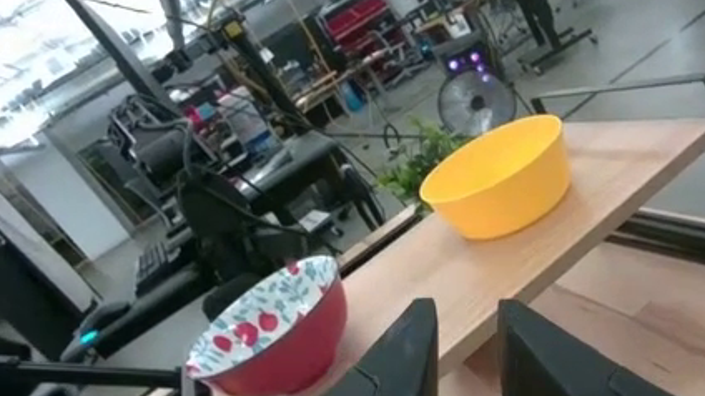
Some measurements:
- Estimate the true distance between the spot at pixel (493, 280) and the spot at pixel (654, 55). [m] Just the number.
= 3.92
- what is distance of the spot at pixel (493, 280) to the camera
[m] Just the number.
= 0.34
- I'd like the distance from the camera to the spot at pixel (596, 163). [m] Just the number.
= 0.40
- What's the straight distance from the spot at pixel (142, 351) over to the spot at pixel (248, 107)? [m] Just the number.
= 0.76
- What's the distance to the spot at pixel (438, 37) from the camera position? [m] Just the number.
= 4.48
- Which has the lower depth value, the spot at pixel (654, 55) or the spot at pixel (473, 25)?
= spot at pixel (654, 55)
